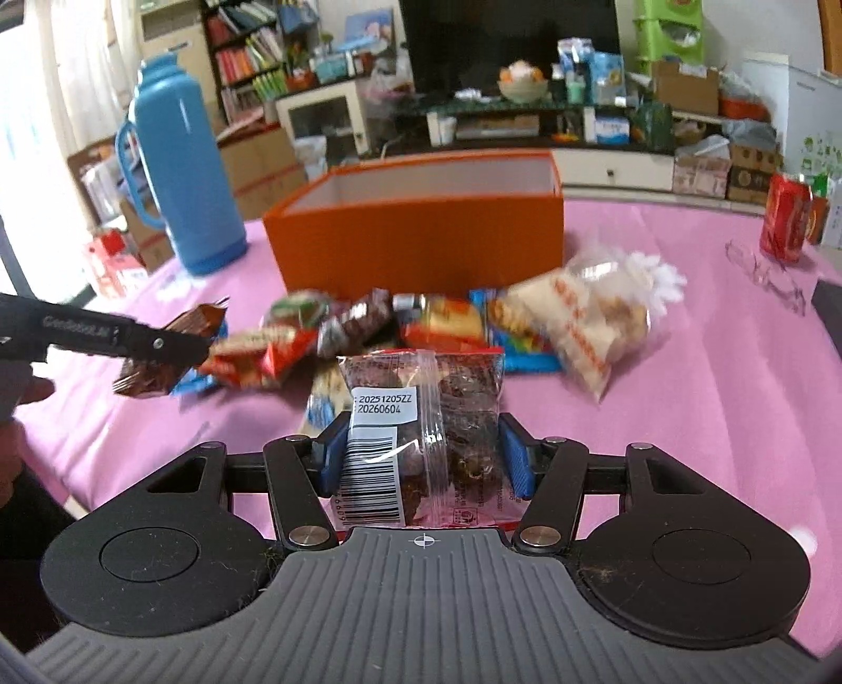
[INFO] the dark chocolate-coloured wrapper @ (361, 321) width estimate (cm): 3.3
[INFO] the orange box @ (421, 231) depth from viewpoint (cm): 32.8
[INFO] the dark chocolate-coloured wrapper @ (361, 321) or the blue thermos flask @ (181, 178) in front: dark chocolate-coloured wrapper
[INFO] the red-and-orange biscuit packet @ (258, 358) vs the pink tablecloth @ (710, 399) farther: red-and-orange biscuit packet
